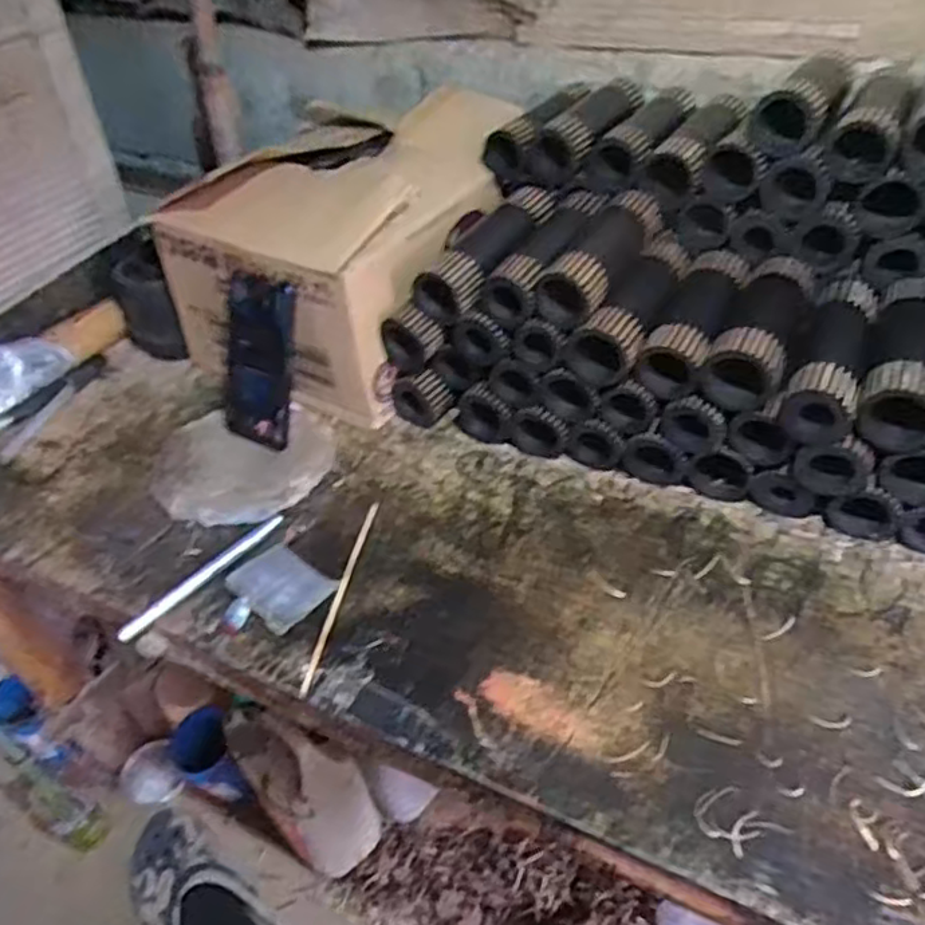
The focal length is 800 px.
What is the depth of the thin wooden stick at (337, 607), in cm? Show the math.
Opposite edges: (374, 502), (301, 698)
True size ~ 17.3 cm
Size in the image = sqrt((374 - 301)**2 + (698 - 502)**2) = 209 px
Distance from the camera = focal length * true size / size in the image = 800 * 17.3 / 209 = 66.2 cm
